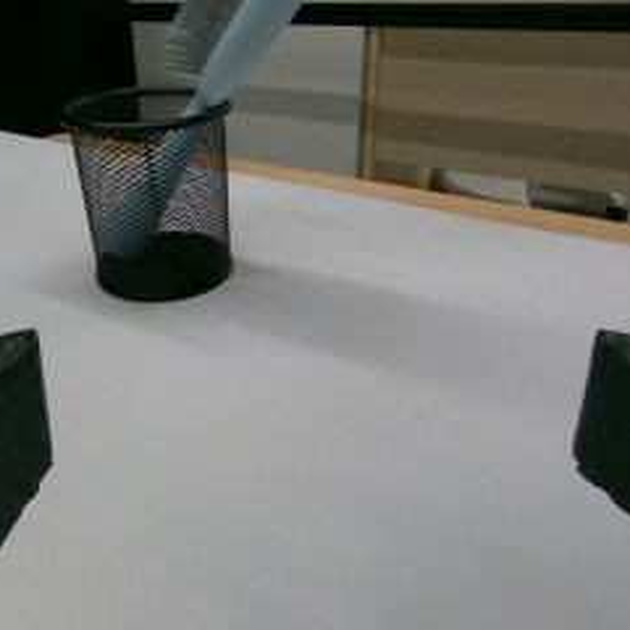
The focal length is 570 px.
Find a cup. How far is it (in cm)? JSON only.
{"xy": [150, 153], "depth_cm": 27.4}
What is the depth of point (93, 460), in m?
0.21
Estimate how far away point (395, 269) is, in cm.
34.2
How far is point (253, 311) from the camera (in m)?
0.30
